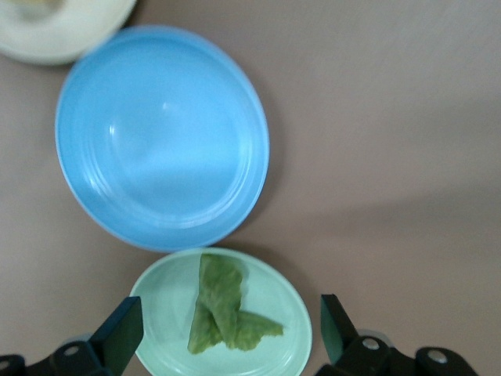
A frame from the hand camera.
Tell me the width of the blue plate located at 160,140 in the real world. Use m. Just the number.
0.197
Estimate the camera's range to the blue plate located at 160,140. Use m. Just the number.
0.288
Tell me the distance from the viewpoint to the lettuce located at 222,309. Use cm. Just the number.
29.8
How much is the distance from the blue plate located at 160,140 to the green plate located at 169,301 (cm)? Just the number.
17.5
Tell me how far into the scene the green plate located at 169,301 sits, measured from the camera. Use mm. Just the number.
331
